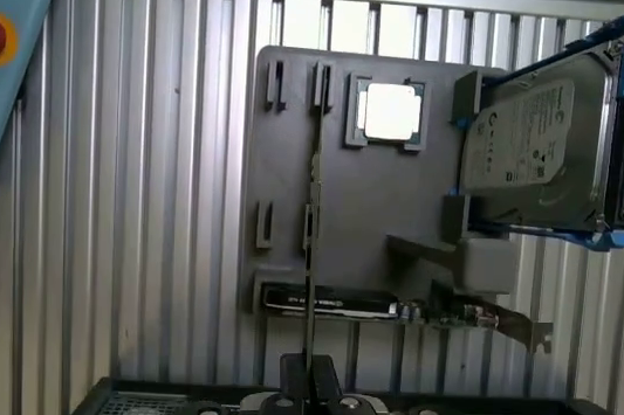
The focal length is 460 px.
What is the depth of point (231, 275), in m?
0.38
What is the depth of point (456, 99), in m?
0.37
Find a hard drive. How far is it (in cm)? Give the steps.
Location: (550, 158)
Edges: (545, 228), (555, 62)
Size in the image = √((555 − 545)² + (228 − 62)²) = 166 px
Real size ≈ 9.9 cm
Distance = focal length × real size ÷ size in the image = 460 × 9.9 ÷ 166 = 27.4 cm
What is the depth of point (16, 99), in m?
0.36
